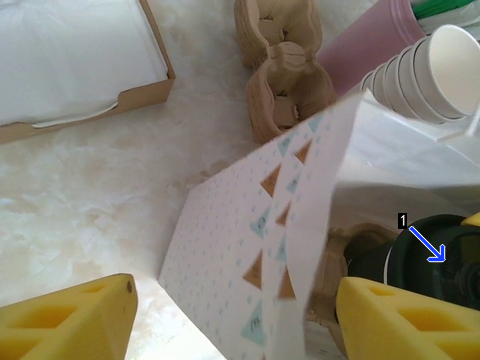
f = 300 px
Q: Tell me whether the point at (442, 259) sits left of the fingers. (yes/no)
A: no
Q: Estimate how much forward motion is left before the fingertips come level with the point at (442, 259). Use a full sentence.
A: Measured along the approach axis, the fingertips are short of the point at (442, 259) by 4.5 centimeters.
